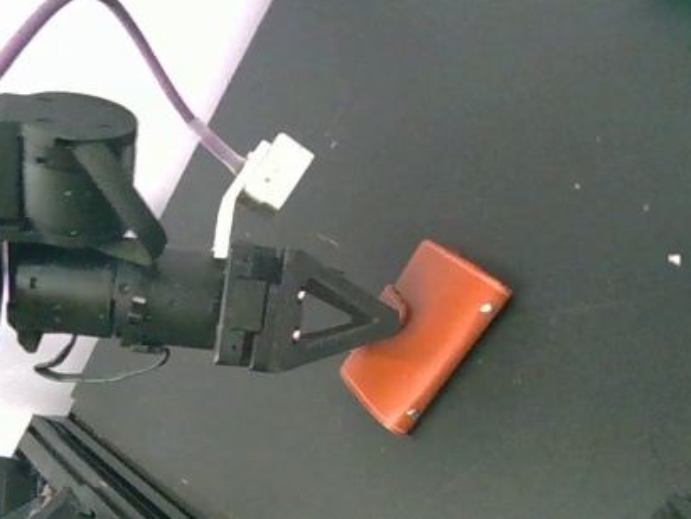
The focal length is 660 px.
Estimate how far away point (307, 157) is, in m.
0.368
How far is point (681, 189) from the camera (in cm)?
33.1
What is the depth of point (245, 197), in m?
0.370
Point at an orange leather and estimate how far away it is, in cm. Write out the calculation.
Pixel: (449, 302)
Endpoints: (364, 405), (470, 263)
Size in the image = sqrt((470 - 364)^2 + (405 - 263)^2) = 177 px
Real size: about 10.4 cm
Distance = focal length * real size / size in the image = 660 * 10.4 / 177 = 38.8 cm
